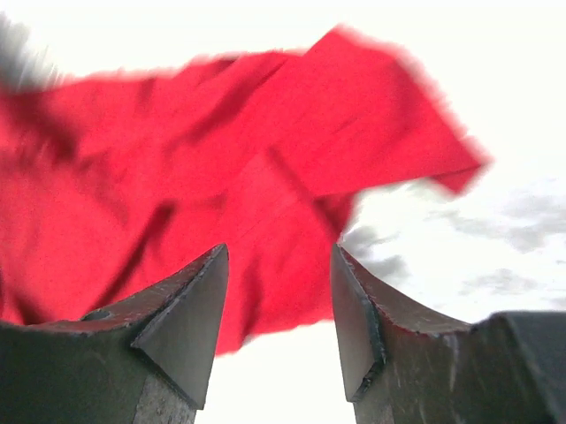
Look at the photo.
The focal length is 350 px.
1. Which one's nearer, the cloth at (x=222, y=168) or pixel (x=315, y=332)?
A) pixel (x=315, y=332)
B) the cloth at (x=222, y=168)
B) the cloth at (x=222, y=168)
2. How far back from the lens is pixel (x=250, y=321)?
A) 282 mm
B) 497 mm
A) 282 mm
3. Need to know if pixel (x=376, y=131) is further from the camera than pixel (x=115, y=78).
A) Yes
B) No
B) No
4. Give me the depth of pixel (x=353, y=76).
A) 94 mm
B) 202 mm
B) 202 mm
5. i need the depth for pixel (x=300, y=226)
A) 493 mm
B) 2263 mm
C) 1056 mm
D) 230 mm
D) 230 mm
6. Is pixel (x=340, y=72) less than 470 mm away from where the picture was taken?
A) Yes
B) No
A) Yes
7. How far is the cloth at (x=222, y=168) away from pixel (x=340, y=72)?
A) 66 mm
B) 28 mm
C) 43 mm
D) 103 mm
D) 103 mm
